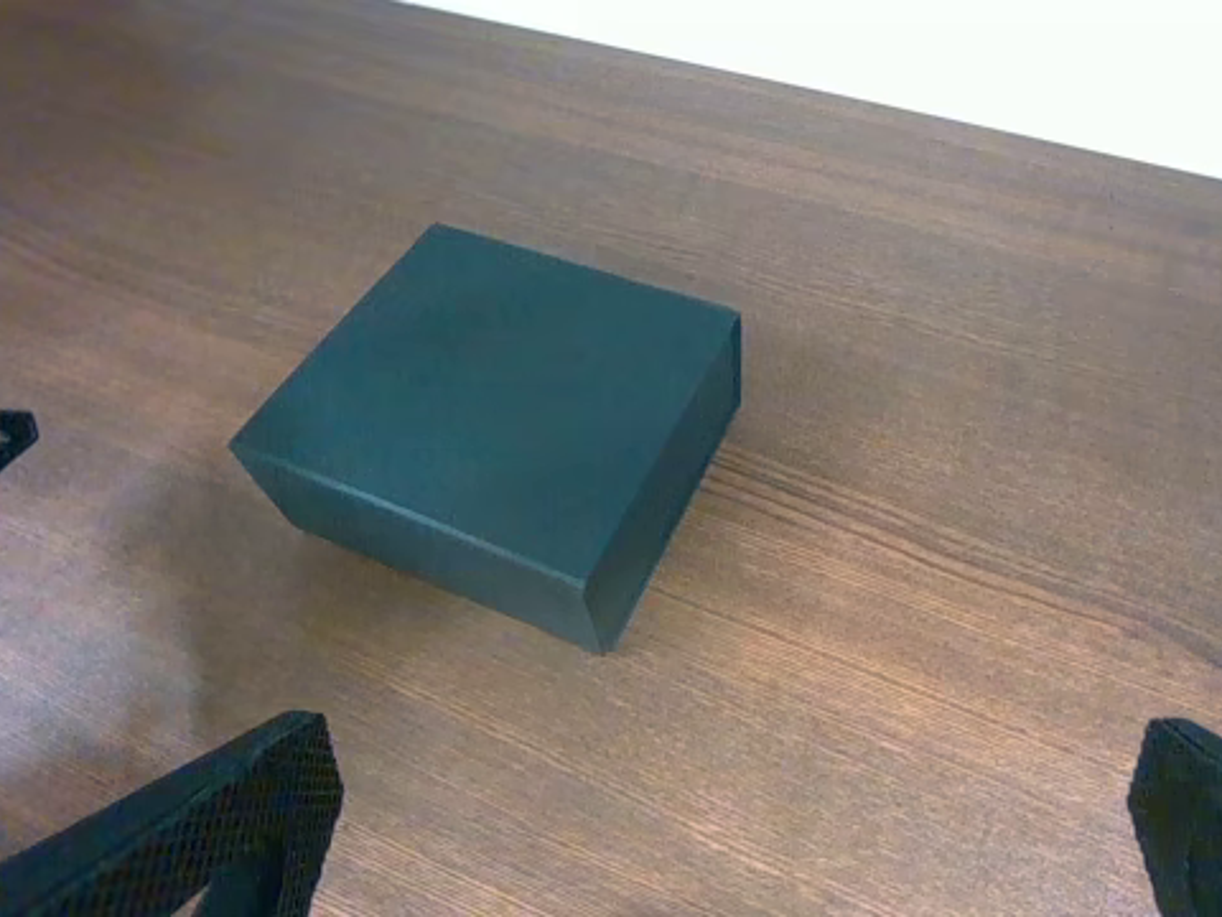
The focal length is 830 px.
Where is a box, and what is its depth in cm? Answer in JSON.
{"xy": [482, 436], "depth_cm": 40.9}
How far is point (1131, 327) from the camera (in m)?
0.561
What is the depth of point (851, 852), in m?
0.379
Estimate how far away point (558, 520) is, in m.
0.382
